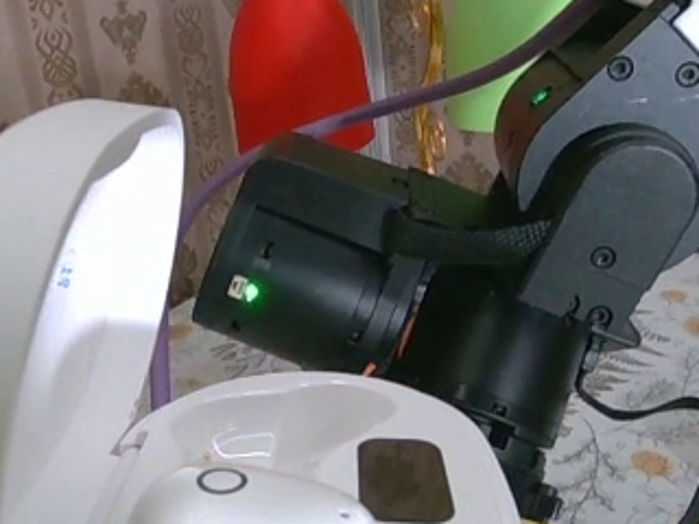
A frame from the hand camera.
How much distance separates the camera from the open charging case @ 18,330, in meters? 0.052 m
I'd like to know which is nearer the camera: point 256,367 or point 14,280. Point 14,280
So how far away from us is point 389,46 in this picture, in meters? 0.888 m
Report the depth difference of point 114,25 with respect to point 455,376. (Unit: meters) 0.388 m
From the camera, how far is point 398,228, in meters? 0.260 m
What is the Euclidean distance between point 114,25 and the open charging case @ 18,330, in meters? 0.651 m
Less than 0.1 m between the lens and point 348,236? (Y/N) N
Point 256,367 is how far from point 389,46, in meters? 0.427 m
